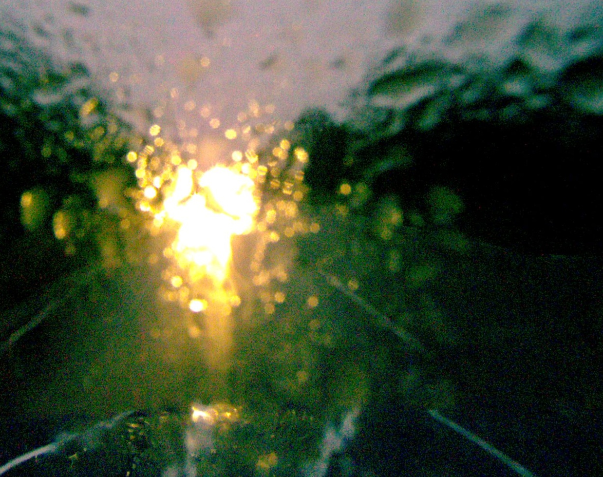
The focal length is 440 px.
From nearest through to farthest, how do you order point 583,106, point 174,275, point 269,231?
point 174,275 → point 269,231 → point 583,106

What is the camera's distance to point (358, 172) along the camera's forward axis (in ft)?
104

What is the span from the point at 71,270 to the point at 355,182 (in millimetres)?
25755

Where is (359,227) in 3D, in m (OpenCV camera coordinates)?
(1.71, -0.39, 15.00)

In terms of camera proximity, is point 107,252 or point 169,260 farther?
point 107,252

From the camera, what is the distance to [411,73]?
1080 inches

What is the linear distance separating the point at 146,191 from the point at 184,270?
137ft

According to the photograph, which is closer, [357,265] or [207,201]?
[357,265]

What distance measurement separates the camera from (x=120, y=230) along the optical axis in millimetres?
13801

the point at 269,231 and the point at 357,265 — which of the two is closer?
the point at 357,265

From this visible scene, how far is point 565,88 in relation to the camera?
15.7 meters

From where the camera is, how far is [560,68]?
1620 centimetres

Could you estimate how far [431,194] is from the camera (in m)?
21.8

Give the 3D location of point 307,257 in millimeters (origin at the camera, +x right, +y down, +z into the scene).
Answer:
(41, 391, 9788)

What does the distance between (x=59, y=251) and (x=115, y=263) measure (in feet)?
7.72

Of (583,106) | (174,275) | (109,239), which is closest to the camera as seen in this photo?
(174,275)

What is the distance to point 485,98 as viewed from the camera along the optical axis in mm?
21056

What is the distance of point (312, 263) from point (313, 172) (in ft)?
120

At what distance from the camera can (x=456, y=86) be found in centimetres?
2270

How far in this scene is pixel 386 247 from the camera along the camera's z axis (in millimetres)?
10889

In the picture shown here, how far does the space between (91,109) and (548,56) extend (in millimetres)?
28167

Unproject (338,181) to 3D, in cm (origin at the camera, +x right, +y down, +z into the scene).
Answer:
(263, -446, 3564)

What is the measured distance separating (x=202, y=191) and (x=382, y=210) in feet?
35.1
